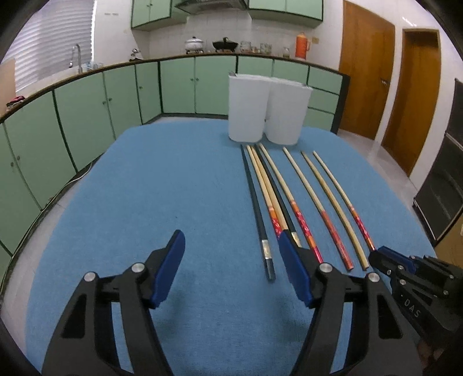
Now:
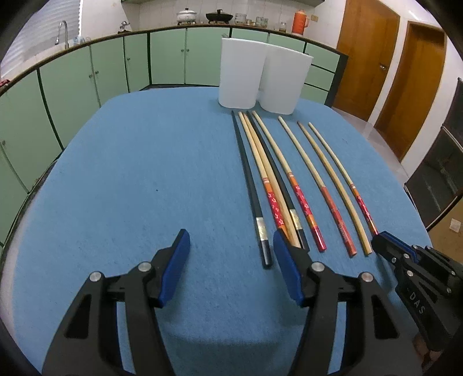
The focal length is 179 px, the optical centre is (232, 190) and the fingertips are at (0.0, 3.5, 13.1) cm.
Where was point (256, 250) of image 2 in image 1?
[261, 267]
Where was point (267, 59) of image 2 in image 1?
[270, 94]
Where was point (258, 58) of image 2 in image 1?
[262, 94]
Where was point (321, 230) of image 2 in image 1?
[320, 249]
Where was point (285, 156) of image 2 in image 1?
[288, 186]
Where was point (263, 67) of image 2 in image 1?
[268, 102]
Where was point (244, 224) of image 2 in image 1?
[251, 245]
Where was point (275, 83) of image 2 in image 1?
[279, 116]
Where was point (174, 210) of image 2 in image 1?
[188, 230]
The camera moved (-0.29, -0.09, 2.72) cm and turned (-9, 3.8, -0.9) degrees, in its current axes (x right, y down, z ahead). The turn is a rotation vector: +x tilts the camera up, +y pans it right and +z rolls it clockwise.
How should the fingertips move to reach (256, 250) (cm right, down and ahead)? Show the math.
In image 1: (261, 267)
Lens distortion: too large to triangulate
Depth by eye ~ 12.8 cm
Right of the camera ~ 1.8 cm
Down from the camera ~ 4.5 cm
From the fingertips = (right, down, depth) - fingertips = (1.8, 4.5, 12.8) - (0.0, 3.5, 13.1) = (1.8, 1.0, -0.3) cm
Between the fingers? yes
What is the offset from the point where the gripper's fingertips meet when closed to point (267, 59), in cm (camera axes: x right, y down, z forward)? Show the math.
In image 1: (270, 94)
Lens distortion: too large to triangulate
Depth by eye ~ 22.1 cm
Right of the camera ~ 5.4 cm
Down from the camera ~ -20.5 cm
From the fingertips = (right, down, depth) - fingertips = (5.4, -20.5, 22.1) - (0.0, 3.5, 13.1) = (5.4, -24.0, 9.0) cm
Between the fingers? no
